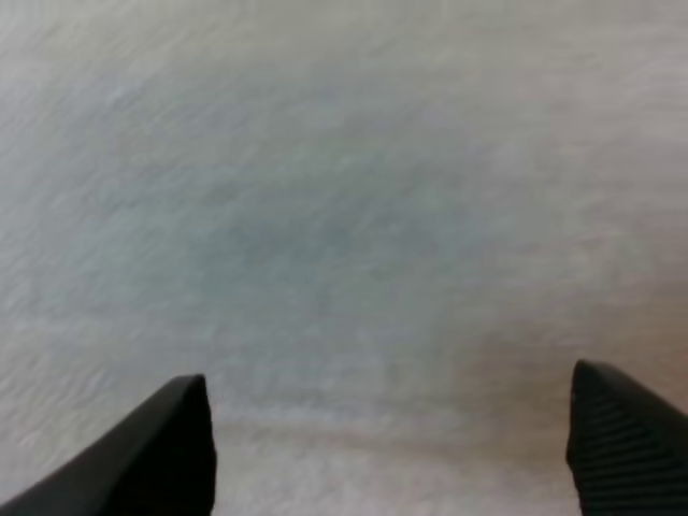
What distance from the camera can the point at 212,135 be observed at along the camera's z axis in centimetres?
38.4

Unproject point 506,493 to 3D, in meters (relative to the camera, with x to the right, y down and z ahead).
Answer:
(0.070, 0.101, 0.296)

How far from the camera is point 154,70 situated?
15.97 inches

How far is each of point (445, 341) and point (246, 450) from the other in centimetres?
11.2

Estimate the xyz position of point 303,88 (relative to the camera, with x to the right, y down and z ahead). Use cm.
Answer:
(-2.8, -10.4, 37.9)

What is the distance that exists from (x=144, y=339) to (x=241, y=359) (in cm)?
5.7

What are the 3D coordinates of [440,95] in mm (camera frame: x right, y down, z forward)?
(48, -95, 360)

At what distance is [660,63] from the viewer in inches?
13.27

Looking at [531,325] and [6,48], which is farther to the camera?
[6,48]

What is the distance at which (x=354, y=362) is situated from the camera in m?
0.33

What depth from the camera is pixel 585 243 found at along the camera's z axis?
1.053 feet

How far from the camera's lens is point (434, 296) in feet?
1.08

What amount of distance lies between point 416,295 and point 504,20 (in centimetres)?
16.2

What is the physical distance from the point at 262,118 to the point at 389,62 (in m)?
0.08

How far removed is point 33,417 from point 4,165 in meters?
0.16

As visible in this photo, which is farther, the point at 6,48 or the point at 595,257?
the point at 6,48

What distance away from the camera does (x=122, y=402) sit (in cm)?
34.6

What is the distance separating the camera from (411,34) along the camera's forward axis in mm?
373

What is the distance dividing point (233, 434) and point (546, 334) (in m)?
0.16

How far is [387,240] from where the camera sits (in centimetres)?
34.3
